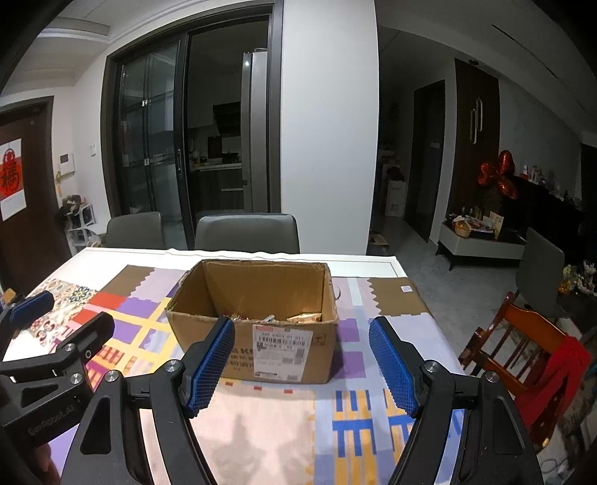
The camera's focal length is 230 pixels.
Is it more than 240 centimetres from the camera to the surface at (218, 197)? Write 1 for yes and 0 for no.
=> 1
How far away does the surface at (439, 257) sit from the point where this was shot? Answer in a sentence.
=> From the look of it, the surface at (439, 257) is 230 centimetres from the camera.
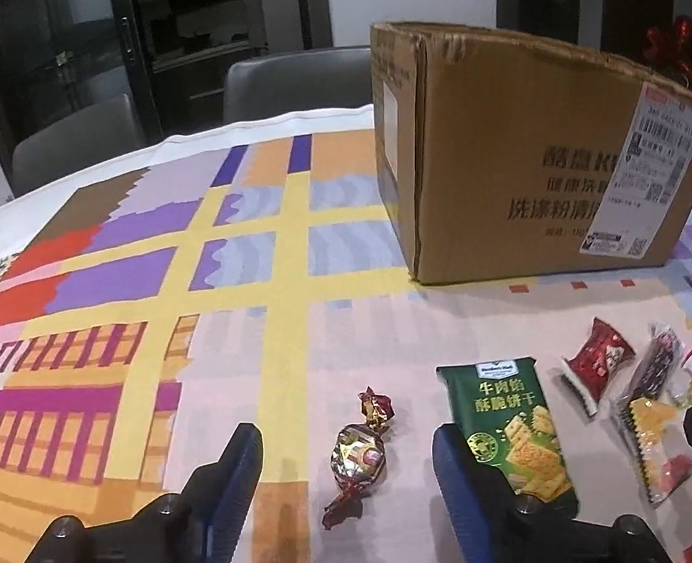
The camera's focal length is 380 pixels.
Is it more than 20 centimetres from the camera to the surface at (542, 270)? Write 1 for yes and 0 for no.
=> 1
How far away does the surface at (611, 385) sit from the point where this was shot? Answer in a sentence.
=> From the look of it, the surface at (611, 385) is 17 centimetres from the camera.
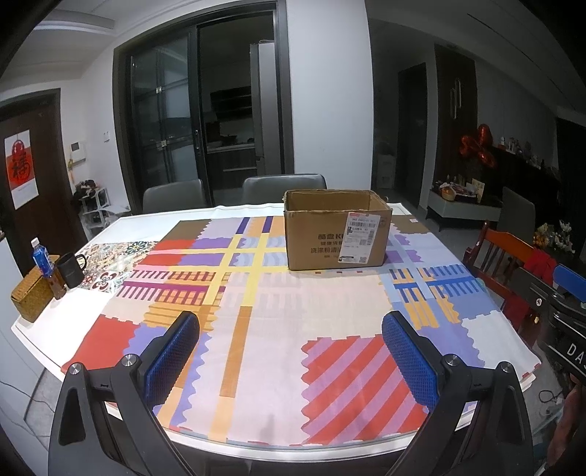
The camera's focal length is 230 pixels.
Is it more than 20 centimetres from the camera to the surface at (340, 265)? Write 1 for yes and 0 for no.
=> 1
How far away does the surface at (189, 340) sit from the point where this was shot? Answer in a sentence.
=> From the look of it, the surface at (189, 340) is 9 centimetres from the camera.
